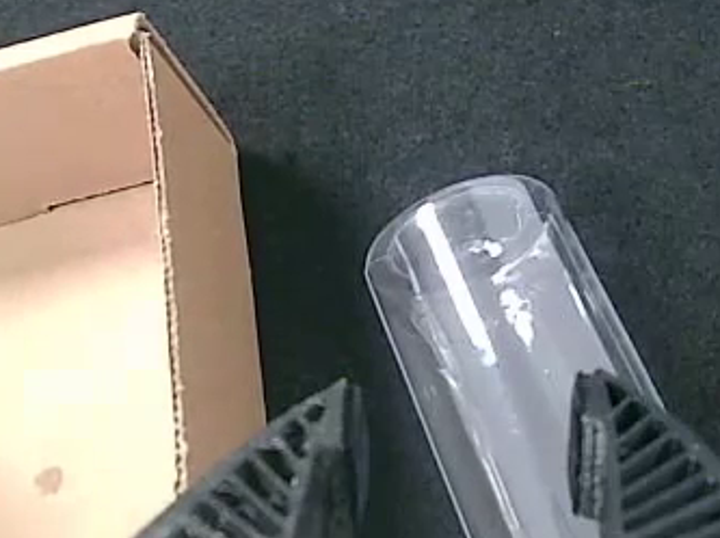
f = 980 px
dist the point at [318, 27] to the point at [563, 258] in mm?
99
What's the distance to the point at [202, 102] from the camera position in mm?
228
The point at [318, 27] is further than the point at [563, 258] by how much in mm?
56
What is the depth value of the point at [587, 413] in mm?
124
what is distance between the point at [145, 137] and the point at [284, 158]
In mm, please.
33
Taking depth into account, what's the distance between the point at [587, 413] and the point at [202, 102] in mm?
135
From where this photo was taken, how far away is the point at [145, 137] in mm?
234
